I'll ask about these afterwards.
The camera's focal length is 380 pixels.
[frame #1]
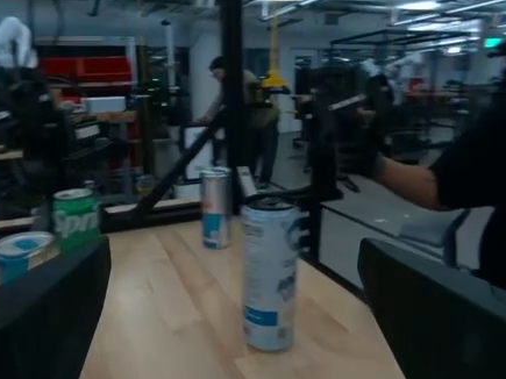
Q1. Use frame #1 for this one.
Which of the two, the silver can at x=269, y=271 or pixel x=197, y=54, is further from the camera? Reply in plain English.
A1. Looks like pixel x=197, y=54.

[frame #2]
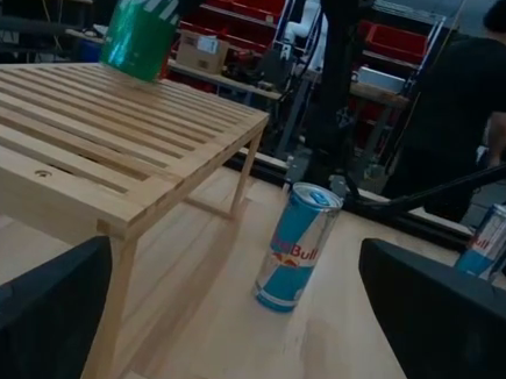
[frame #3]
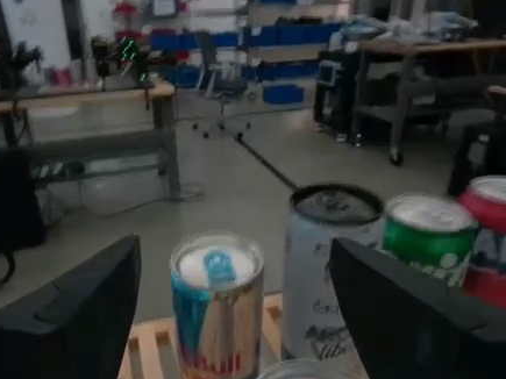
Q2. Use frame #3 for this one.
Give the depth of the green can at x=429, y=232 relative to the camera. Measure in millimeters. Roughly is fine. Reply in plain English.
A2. The green can at x=429, y=232 sits about 267 mm away.

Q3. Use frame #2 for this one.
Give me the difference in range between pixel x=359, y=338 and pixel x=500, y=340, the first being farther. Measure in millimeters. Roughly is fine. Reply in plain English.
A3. Around 353 mm deeper.

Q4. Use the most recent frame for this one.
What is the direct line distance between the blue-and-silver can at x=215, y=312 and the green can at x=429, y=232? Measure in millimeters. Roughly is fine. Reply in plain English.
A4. Roughly 160 mm.

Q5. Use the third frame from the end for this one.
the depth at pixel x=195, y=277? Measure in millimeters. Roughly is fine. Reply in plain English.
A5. Roughly 556 mm from the viewpoint.

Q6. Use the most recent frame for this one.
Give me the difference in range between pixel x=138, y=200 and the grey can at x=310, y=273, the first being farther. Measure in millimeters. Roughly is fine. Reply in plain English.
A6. Just about 2650 mm.

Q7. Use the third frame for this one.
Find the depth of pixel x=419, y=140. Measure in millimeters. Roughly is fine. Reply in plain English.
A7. Approximately 4208 mm.

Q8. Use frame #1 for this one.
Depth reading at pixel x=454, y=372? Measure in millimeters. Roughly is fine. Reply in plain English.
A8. Pixel x=454, y=372 sits about 79 mm away.

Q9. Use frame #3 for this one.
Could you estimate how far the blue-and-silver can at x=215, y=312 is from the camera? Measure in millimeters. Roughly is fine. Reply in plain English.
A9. The blue-and-silver can at x=215, y=312 sits about 192 mm away.

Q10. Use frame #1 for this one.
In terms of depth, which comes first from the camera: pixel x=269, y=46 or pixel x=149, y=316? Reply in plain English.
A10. The closer one is pixel x=149, y=316.

